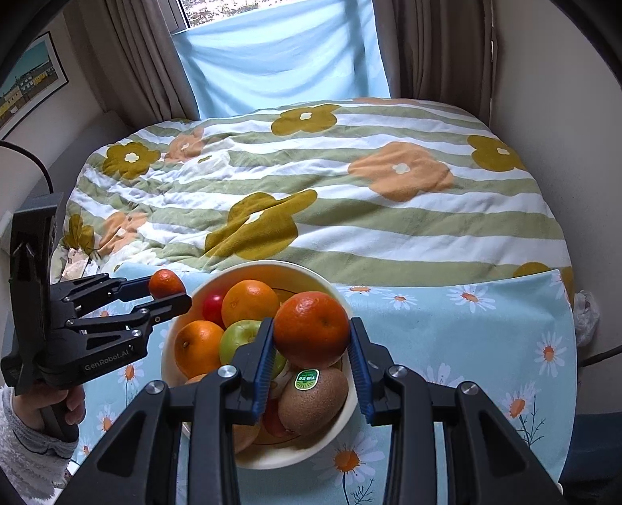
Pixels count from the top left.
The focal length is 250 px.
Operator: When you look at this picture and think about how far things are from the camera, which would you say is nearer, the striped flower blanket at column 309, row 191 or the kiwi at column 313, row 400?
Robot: kiwi
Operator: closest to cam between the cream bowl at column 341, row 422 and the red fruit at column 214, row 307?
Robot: cream bowl
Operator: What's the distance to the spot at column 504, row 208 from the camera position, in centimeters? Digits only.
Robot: 45.8
